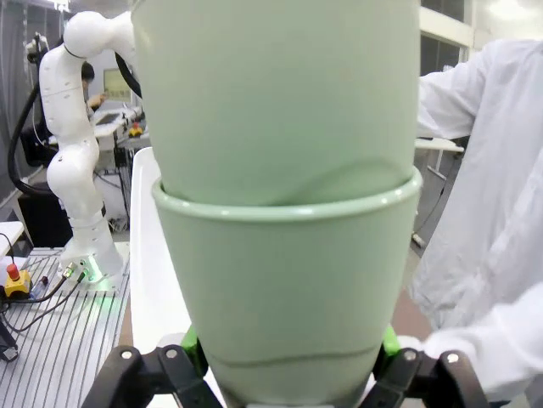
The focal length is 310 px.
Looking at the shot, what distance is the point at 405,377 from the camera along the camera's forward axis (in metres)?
0.079

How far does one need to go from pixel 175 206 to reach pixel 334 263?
3.7 centimetres

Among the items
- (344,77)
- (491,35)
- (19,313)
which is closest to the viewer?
(344,77)

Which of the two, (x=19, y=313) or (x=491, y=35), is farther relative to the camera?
(x=491, y=35)

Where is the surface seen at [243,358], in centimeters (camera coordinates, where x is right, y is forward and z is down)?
(-0.8, 8.1, 4.1)

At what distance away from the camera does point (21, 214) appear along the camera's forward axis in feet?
6.024

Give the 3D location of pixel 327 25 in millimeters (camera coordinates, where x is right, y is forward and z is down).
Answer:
(10, 46, -33)

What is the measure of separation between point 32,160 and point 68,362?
249.8 centimetres

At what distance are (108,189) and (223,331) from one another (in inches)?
100.96

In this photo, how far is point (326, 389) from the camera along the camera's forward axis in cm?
8.7

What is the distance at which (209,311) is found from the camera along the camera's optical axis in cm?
7.7

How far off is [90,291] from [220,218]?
0.892 metres

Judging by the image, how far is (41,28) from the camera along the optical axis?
2913 mm

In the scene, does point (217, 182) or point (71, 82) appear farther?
point (71, 82)

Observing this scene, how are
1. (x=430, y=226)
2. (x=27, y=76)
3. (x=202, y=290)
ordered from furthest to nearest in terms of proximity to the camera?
(x=27, y=76)
(x=430, y=226)
(x=202, y=290)

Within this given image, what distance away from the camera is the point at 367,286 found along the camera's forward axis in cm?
7.0

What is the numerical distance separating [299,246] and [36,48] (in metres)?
2.653

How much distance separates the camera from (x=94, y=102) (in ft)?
7.776

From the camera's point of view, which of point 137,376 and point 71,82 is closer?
point 137,376

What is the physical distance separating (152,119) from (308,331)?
0.063m

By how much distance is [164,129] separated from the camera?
0.061m

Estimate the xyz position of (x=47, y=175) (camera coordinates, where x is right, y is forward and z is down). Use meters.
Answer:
(-0.517, 0.569, -0.091)

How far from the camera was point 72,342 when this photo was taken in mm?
600
